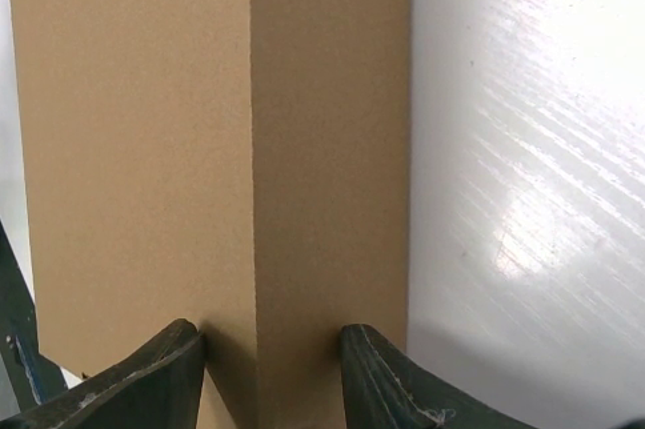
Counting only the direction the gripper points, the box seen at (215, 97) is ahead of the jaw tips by 4 cm.
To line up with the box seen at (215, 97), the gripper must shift left.
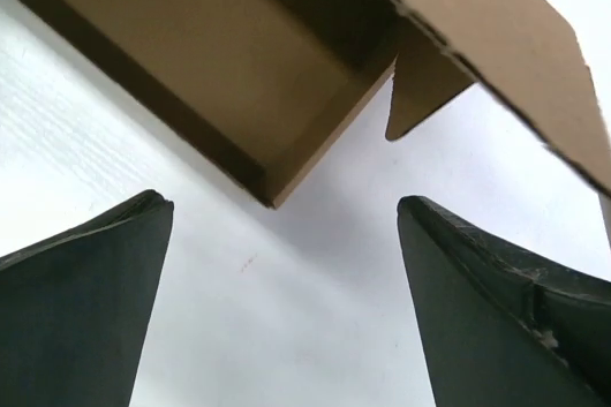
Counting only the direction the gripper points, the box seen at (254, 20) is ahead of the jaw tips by 16 cm.
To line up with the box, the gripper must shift left.
